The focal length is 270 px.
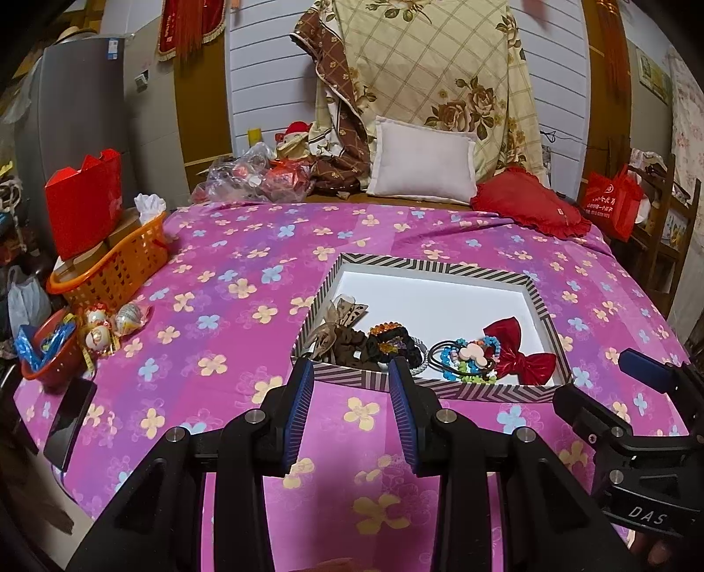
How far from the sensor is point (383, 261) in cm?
43.4

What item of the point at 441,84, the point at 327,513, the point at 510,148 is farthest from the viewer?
the point at 510,148

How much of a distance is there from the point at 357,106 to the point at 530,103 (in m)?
0.69

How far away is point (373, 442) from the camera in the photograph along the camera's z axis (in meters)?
0.23

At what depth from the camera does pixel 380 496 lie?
18.7 centimetres

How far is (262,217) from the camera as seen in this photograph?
0.70 m

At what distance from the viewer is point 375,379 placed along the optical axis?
0.857ft

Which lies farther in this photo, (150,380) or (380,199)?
(380,199)

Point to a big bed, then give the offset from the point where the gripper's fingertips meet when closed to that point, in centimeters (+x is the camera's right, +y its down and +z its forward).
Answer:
(247,282), offset (-17.5, -5.6, 29.6)

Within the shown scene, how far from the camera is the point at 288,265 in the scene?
0.46m

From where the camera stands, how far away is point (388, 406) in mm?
263

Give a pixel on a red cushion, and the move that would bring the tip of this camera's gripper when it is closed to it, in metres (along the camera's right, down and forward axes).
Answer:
(527, 207), offset (0.532, -0.302, 0.534)

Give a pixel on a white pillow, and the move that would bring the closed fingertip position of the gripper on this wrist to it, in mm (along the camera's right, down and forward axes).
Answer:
(422, 163), offset (253, -511, 740)

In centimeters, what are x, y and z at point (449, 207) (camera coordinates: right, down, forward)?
(32.9, -30.0, 84.2)

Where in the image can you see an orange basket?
(119, 259)

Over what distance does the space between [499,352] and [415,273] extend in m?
0.20

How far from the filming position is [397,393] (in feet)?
0.34

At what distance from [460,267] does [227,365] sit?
1.217 ft

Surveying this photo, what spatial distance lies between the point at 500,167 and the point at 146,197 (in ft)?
3.97

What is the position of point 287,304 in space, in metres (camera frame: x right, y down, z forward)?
(-0.098, 0.013, 0.400)

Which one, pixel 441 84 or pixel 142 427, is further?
pixel 441 84
